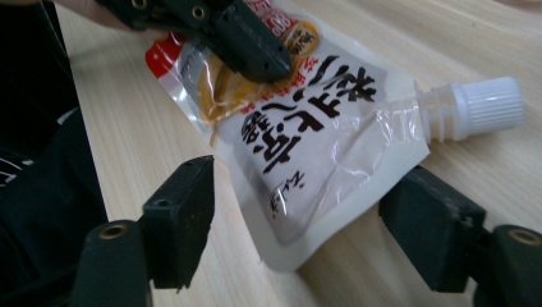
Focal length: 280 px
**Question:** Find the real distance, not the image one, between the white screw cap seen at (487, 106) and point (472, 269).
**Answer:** About 5.5 cm.

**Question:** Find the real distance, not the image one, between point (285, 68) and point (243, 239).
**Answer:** About 8.2 cm.

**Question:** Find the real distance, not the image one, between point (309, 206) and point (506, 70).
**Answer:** About 9.3 cm.

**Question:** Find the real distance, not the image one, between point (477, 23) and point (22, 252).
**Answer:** About 33.1 cm.

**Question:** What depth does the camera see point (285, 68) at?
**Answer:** I'd estimate 13.3 cm.

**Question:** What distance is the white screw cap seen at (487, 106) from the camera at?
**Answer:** I'd estimate 9.0 cm.

